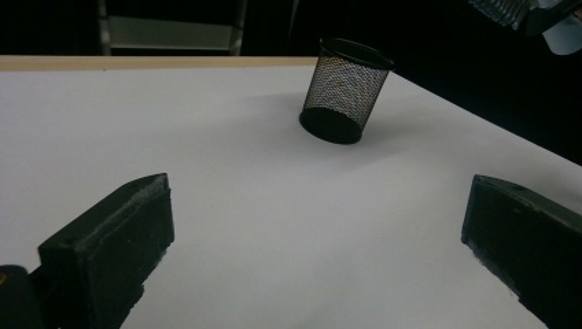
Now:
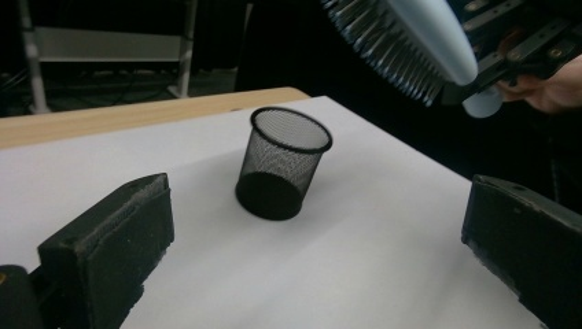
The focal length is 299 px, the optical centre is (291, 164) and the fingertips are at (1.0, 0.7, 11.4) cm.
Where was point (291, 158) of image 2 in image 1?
[354, 82]
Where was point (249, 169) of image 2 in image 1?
[311, 102]
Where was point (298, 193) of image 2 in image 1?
[357, 126]
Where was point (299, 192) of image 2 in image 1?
[359, 124]
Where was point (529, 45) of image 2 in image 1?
out of view
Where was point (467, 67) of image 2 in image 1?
out of view
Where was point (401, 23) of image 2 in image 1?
out of view
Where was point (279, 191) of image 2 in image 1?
[339, 121]
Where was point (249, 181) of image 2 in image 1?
[311, 113]
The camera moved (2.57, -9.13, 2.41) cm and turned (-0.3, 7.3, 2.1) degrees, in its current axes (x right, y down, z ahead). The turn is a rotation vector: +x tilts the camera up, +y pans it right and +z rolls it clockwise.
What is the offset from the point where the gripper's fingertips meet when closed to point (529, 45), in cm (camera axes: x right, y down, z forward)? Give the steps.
Match in image 1: out of view, so can't triangulate
Depth by eye ≈ 19.7 cm
Right of the camera ≈ 15.9 cm
Down from the camera ≈ -7.9 cm
Offset = (right, down, depth) − fingertips = (15.9, -7.9, 19.7) − (1.0, 0.7, 11.4) = (14.9, -8.6, 8.3) cm
Between the fingers? no
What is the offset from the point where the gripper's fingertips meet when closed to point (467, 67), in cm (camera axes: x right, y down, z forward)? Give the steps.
Match in image 1: out of view, so can't triangulate
Depth by eye ≈ 16.4 cm
Right of the camera ≈ 9.8 cm
Down from the camera ≈ -5.4 cm
Offset = (right, down, depth) − fingertips = (9.8, -5.4, 16.4) − (1.0, 0.7, 11.4) = (8.8, -6.1, 5.0) cm
Between the fingers? no
